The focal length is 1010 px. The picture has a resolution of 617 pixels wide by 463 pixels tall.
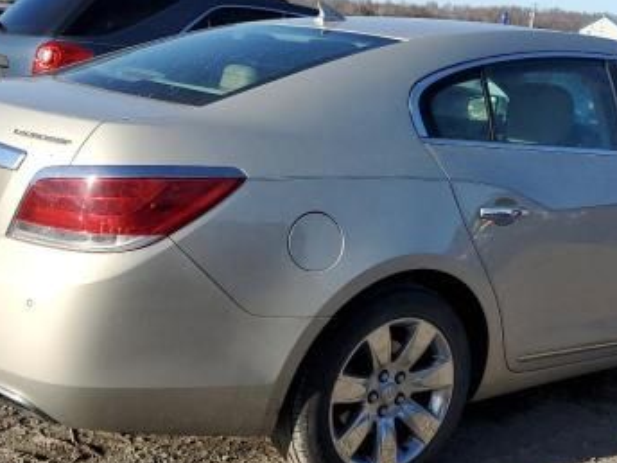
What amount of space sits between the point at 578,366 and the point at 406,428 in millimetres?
948

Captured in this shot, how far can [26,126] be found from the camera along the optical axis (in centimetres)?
320

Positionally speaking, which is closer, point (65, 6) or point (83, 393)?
point (83, 393)

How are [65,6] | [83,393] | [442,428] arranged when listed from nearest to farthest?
1. [83,393]
2. [442,428]
3. [65,6]

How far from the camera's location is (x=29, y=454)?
3.69 m

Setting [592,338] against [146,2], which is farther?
[146,2]

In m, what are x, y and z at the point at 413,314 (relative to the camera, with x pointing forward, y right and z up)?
(3.42, 0.36, -0.28)

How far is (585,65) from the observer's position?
421cm

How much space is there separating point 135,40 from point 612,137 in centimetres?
513

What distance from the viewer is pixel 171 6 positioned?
27.8 feet

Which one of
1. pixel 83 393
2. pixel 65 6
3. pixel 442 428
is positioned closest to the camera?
pixel 83 393

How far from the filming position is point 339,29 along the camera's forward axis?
4.14 metres

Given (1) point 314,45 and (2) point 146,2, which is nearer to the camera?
(1) point 314,45

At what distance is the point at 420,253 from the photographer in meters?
3.35

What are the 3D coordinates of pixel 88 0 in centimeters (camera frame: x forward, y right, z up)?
(835, -176, 185)

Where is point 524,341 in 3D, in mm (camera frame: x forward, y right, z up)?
(3812, 823, -420)

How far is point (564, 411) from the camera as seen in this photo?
14.7 ft

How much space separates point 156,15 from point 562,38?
15.8ft

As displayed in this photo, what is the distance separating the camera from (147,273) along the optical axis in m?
2.93

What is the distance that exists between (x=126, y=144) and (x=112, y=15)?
562cm

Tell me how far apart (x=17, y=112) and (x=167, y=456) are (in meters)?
1.35

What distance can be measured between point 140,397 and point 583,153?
2.03 meters

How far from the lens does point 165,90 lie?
11.6ft
